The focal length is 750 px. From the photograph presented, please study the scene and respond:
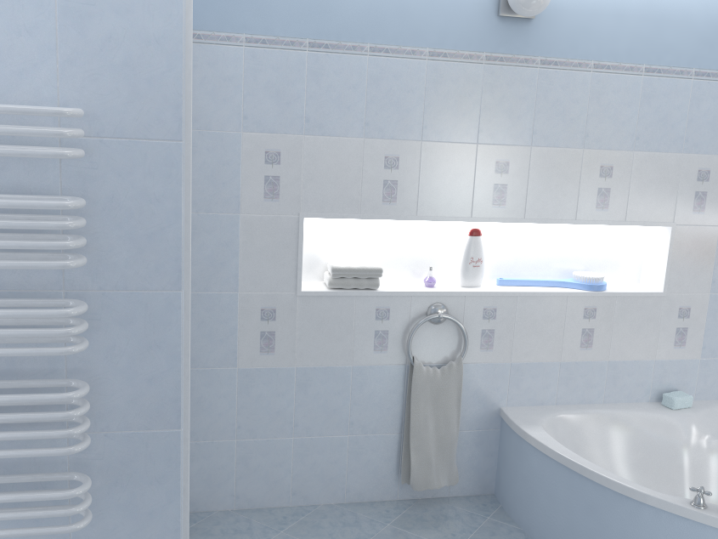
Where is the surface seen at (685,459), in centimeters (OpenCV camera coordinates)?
(152, 89, 350)

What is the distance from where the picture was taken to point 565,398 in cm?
362

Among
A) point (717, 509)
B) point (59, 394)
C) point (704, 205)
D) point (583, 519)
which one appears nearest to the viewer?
point (59, 394)

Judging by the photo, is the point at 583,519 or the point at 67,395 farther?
the point at 583,519

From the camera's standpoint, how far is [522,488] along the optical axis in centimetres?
333

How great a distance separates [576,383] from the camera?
143 inches

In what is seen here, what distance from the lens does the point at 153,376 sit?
1.73 m

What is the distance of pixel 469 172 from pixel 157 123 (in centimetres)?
191

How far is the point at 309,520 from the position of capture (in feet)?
10.9

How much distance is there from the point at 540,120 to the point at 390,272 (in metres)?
0.96

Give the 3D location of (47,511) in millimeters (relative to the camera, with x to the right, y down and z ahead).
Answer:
(-663, 514, 1598)

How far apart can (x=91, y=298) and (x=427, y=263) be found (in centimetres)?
209

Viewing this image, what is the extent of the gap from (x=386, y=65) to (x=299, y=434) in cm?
164

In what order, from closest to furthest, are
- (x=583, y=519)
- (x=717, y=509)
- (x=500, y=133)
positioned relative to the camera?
(x=717, y=509)
(x=583, y=519)
(x=500, y=133)

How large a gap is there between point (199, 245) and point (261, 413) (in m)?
0.79

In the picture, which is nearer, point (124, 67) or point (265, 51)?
point (124, 67)

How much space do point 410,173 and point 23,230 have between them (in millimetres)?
1915

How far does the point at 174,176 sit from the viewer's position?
1648 mm

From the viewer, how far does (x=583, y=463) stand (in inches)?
118

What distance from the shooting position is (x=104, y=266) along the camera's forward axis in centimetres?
165

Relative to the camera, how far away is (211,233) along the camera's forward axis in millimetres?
3111

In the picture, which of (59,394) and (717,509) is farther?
(717,509)

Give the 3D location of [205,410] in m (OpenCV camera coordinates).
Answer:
(-0.66, 0.61, 3.25)
